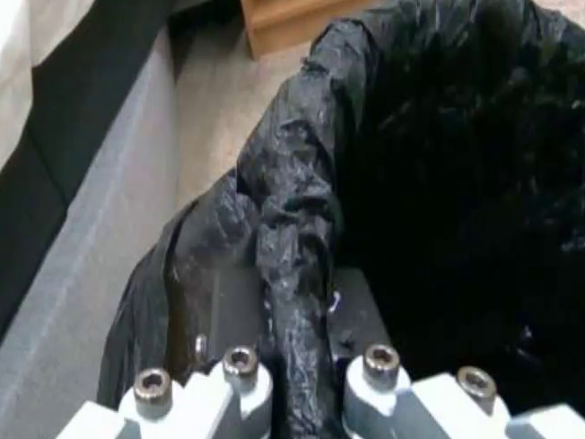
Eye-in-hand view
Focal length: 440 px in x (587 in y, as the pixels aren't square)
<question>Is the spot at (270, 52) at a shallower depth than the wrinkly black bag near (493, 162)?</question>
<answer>no</answer>
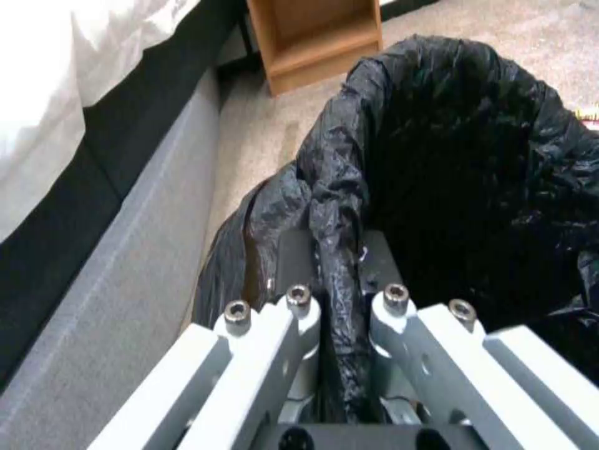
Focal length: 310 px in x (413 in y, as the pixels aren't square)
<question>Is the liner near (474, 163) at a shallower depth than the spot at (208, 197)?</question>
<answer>yes</answer>
